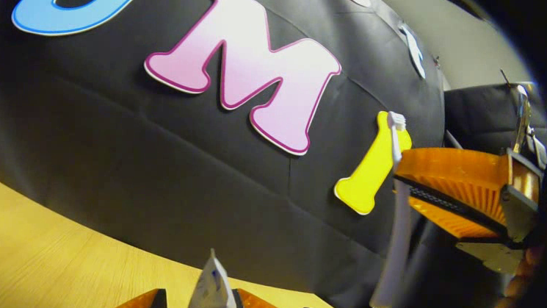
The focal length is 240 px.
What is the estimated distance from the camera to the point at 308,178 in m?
0.52

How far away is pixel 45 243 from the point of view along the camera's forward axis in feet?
0.63

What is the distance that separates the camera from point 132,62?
13.04 inches

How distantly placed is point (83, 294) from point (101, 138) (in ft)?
0.98

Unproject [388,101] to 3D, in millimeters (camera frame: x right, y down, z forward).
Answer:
(351, -183, 625)

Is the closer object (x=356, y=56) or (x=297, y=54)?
(x=297, y=54)

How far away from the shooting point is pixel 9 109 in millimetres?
224

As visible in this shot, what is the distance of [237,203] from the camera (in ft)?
1.49

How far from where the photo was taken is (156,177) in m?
0.39

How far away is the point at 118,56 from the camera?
317 mm

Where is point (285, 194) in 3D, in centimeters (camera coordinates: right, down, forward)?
(2.7, 9.6, 50.0)

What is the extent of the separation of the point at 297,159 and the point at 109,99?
39.0 cm

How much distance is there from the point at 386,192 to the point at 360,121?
0.26 meters

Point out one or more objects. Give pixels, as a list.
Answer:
- toothbrush [399, 212]

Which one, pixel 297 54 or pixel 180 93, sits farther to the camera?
pixel 297 54

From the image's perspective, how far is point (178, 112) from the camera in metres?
0.38

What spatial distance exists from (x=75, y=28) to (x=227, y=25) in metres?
0.29

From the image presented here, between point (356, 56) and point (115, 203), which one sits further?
point (356, 56)
